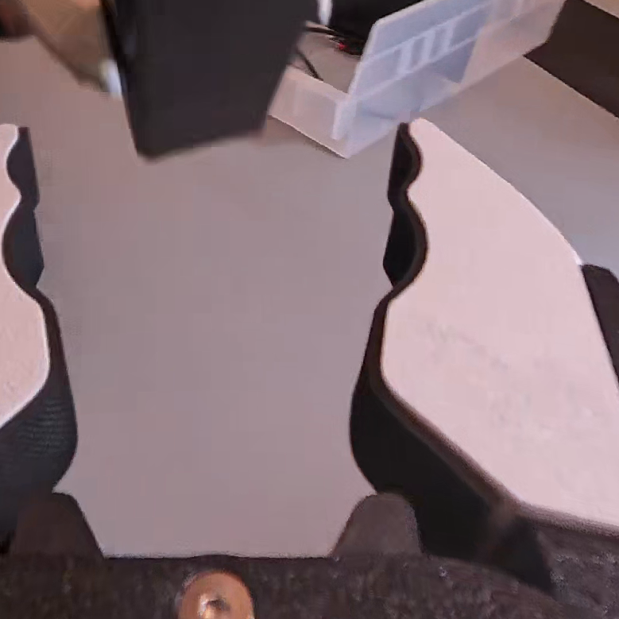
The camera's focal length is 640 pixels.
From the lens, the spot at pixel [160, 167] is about 15.3 in away.
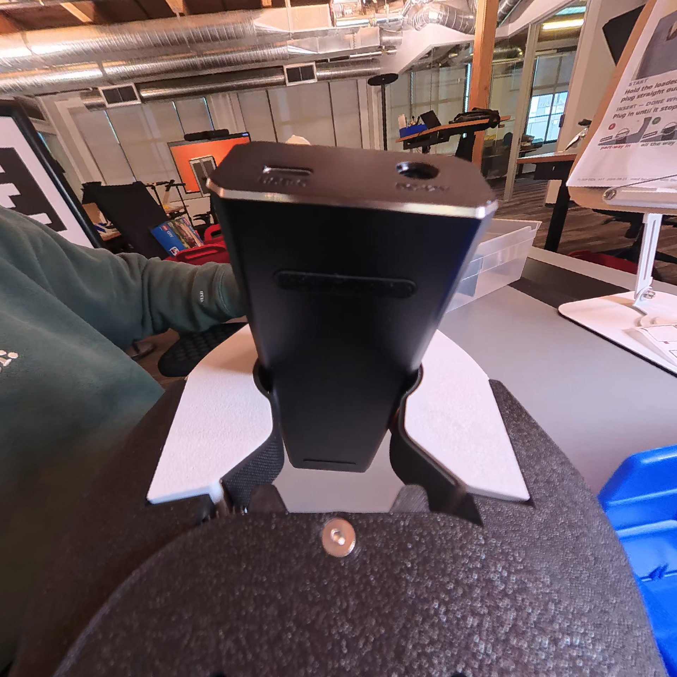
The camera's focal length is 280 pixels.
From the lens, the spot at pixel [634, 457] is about 4.8 in away.
